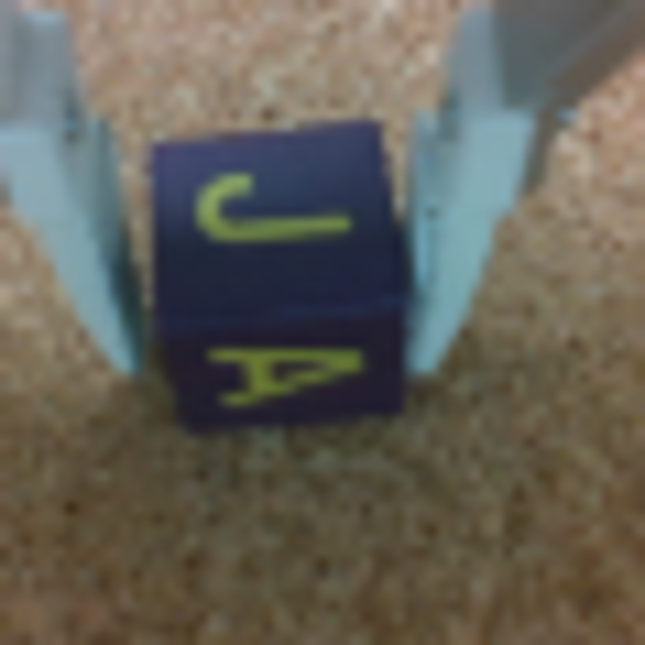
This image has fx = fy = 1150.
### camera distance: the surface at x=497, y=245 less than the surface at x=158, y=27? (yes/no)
yes

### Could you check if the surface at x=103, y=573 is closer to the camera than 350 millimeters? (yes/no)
yes

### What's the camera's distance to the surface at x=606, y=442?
179 millimeters

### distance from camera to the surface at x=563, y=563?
169 millimeters

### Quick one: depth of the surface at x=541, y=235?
201 millimeters

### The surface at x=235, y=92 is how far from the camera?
221 millimeters

